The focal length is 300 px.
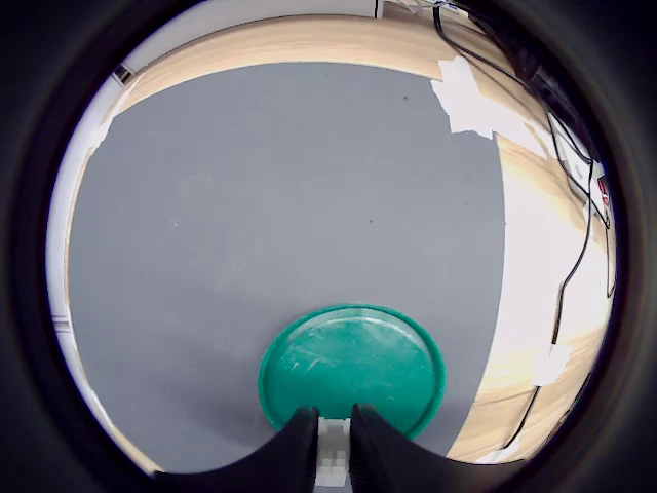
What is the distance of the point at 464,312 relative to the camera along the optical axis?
4.74 inches

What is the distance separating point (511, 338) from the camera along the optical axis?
116mm

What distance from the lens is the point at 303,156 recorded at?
13.4 cm

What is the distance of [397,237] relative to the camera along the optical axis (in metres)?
0.126

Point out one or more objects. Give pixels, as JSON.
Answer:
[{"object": "tiny white plastic terminal block", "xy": [333, 459]}]

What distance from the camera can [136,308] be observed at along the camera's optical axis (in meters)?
0.131

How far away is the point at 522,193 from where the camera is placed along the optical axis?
0.125 metres

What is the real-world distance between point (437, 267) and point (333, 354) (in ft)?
0.196

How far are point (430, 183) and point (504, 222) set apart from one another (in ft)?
0.154

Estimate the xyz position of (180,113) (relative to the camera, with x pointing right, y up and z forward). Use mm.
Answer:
(-106, 99, 145)

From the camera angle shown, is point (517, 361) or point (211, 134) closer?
point (517, 361)

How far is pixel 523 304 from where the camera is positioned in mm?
118

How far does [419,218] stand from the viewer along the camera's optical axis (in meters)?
0.127

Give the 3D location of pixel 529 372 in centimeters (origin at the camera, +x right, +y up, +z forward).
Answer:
(12.2, -7.3, 11.2)

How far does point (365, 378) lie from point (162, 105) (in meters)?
0.232

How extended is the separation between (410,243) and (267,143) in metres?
0.086
